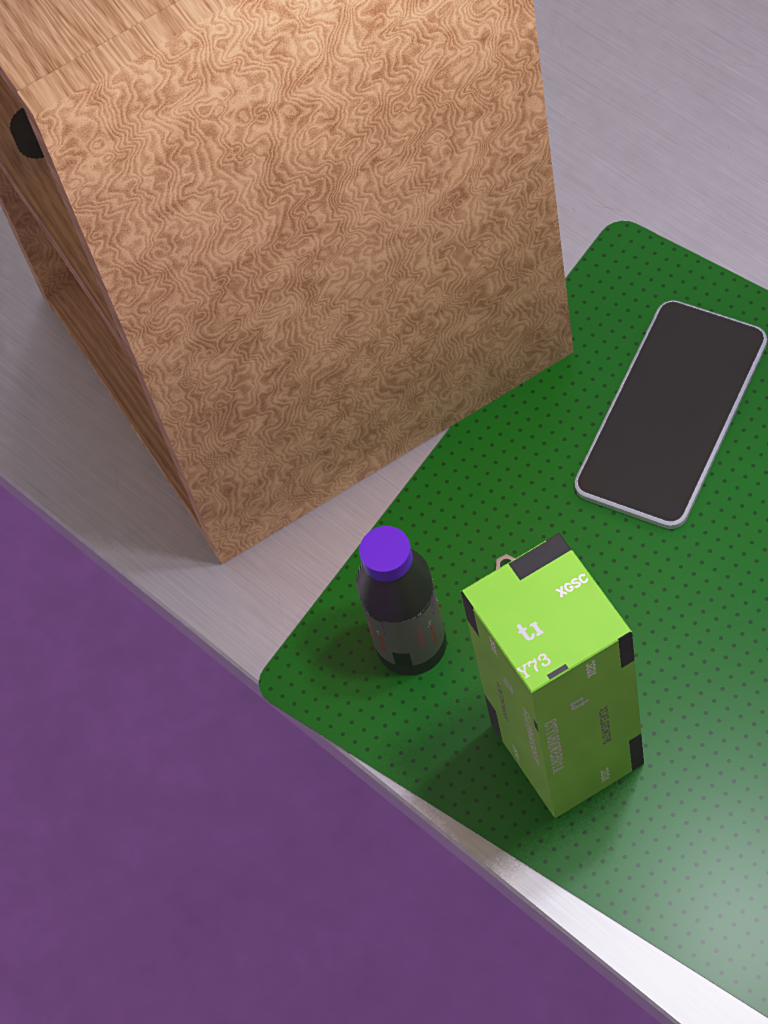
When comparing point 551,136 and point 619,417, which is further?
point 551,136

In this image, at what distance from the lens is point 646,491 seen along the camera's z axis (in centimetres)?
156.5

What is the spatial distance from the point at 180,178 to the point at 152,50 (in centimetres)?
10.0

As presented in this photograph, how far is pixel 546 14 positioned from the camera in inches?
69.57

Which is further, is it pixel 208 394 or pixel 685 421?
pixel 685 421

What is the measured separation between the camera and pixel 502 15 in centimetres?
130.7

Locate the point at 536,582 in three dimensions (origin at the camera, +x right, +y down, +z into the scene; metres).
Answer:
(0.084, 0.039, 1.339)

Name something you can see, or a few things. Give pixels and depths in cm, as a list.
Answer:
- bottle (400, 603): 144.9 cm

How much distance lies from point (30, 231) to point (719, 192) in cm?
47.1

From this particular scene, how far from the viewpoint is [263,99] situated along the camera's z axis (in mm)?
1251

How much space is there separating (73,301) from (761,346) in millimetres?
471

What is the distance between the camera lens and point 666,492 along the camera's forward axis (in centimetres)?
156.2

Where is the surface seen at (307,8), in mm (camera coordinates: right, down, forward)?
(-38, -252, 1215)

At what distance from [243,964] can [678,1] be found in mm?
965

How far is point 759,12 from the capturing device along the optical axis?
174.3cm

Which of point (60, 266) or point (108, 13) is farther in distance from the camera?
point (60, 266)

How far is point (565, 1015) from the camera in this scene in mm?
2151

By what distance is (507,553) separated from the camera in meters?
1.57
